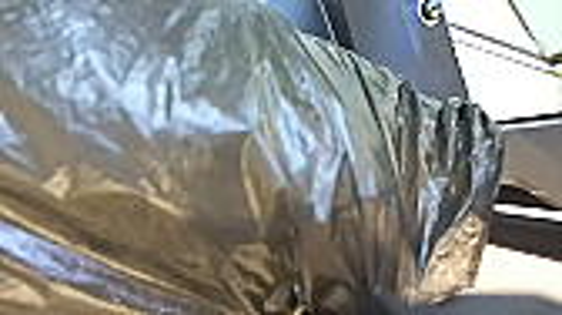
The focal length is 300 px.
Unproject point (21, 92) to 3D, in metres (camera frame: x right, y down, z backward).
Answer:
(-0.080, -0.020, -0.093)

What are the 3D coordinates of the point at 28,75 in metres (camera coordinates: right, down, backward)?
(-0.079, -0.026, -0.094)

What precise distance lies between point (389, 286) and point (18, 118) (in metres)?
0.14

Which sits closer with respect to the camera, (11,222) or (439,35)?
(11,222)

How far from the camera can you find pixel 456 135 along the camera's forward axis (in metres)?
0.14

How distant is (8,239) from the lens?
9.5cm

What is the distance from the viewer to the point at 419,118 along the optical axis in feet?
0.46

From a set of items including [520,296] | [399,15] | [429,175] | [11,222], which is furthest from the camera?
[399,15]

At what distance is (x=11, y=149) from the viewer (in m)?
0.09

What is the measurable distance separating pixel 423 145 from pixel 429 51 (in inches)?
20.45

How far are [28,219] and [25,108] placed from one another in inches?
1.36

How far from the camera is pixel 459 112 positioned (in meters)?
0.15

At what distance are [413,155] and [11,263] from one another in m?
0.15

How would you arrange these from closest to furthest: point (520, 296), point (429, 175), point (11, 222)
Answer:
point (520, 296)
point (11, 222)
point (429, 175)

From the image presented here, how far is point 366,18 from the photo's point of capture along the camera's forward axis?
1.736 feet

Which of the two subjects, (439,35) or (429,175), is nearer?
(429,175)

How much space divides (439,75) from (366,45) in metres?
0.16

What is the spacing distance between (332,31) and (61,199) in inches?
21.36

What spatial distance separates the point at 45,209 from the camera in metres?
0.10

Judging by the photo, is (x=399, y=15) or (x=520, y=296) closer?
(x=520, y=296)

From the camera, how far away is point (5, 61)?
0.278 feet

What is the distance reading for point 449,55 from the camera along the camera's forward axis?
57.8 centimetres

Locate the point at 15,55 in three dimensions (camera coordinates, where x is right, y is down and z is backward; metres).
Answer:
(-0.084, -0.032, -0.095)
